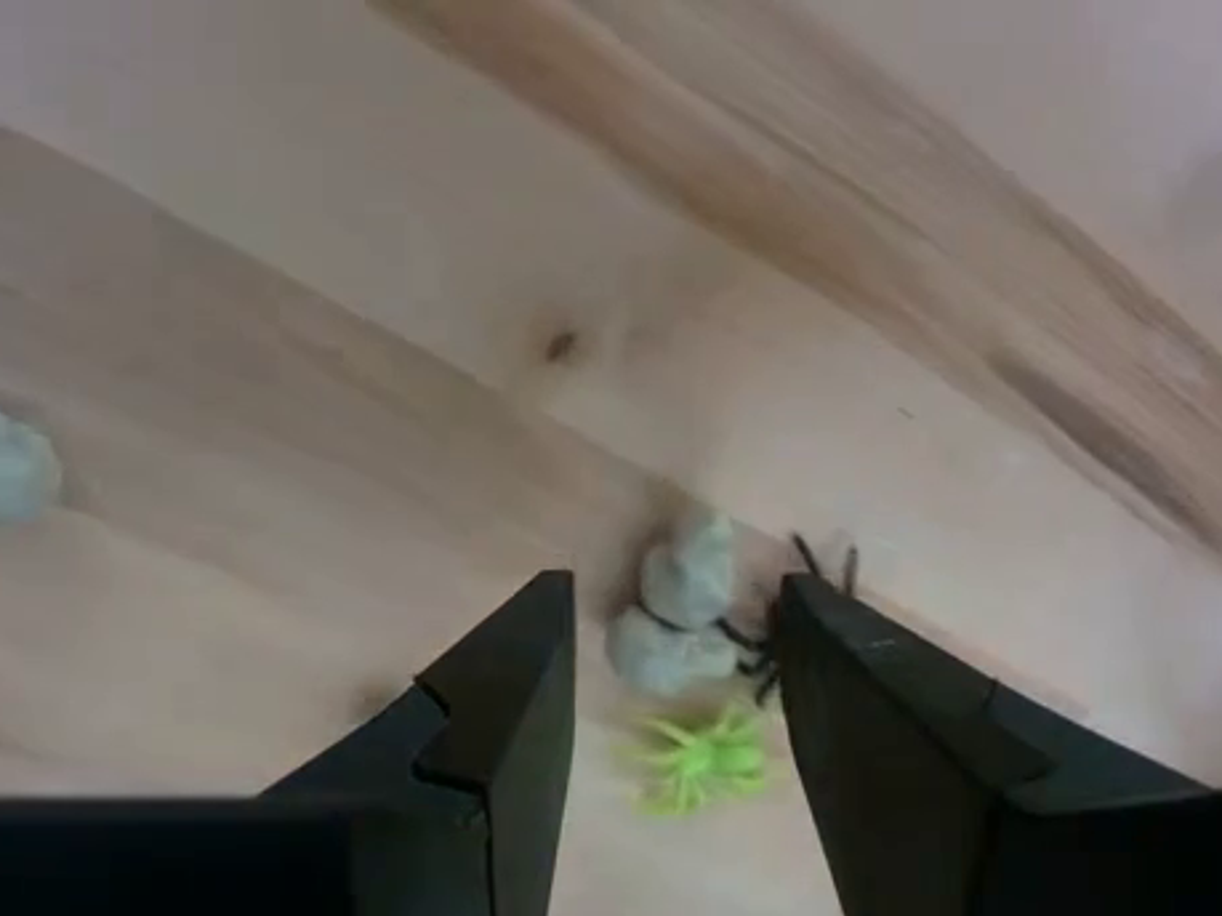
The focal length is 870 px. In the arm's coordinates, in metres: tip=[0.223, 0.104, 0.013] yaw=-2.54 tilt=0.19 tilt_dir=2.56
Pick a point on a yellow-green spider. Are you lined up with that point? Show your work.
Yellow-green spider: at (696, 760)
Spot straight below the gripper: (679, 536)
Gap right in the picture ≈ 0.004 m
Gap up in the picture ≈ -0.045 m
Picture right, in the arm's axes = (cos(yaw), sin(yaw)) = (cos(-2.54), sin(-2.54)) = (-0.824, -0.566)
Picture up, in the arm's axes = (-sin(yaw), cos(yaw)) = (0.566, -0.824)
Move = gap right * picture right + gap up * picture up = 0.004 * (-0.824, -0.566) + (-0.045) * (0.566, -0.824) = (-0.029, 0.035) m
Target = tip + move = (0.223, 0.104) + (-0.029, 0.035) = (0.194, 0.139) m
Length of the move = sqrt((-0.029)^2 + 0.035^2) = 0.045 m
Lined up (within 0.02 m)? 0.045 >= 0.02, so no
